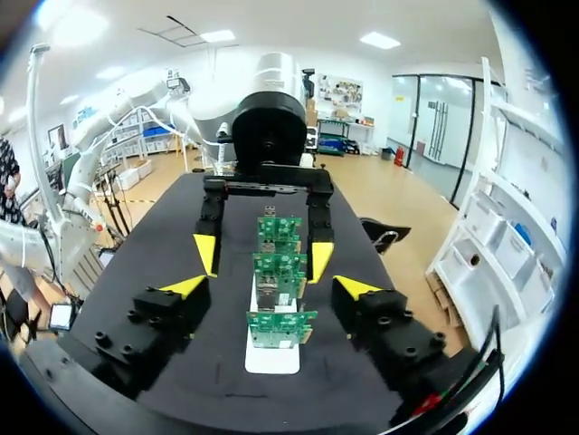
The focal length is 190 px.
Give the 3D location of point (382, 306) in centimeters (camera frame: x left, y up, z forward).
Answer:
(-4.2, -3.9, 6.3)

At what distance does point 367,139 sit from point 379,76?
1.701 meters

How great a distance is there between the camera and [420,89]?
102.24 inches

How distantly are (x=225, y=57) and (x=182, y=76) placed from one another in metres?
1.118

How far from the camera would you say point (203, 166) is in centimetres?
308.7

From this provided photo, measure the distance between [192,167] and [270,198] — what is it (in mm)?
2946

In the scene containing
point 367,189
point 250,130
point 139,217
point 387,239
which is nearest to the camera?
point 250,130

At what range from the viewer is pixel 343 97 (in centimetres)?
360.6

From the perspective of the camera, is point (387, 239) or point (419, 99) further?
point (419, 99)

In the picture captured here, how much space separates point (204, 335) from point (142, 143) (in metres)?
4.971

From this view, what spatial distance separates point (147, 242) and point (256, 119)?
462 mm

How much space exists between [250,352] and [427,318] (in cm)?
139.8

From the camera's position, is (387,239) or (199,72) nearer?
(387,239)

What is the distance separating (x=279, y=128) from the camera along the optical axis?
0.149 m

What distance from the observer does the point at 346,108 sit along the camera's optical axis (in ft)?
12.281

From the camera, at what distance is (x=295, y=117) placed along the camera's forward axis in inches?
5.48

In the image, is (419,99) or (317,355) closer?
(317,355)

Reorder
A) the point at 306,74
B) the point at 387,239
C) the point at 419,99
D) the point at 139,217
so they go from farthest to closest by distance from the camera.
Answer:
the point at 419,99 → the point at 306,74 → the point at 139,217 → the point at 387,239

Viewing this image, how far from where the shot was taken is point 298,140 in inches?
6.28

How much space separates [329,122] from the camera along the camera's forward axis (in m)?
3.848

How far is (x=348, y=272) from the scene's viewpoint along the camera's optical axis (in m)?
0.373

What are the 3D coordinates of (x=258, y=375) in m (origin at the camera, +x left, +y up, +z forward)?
(0.029, -0.232, 0.197)

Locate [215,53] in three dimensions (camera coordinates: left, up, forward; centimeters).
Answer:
(139.9, 353.4, 297.5)
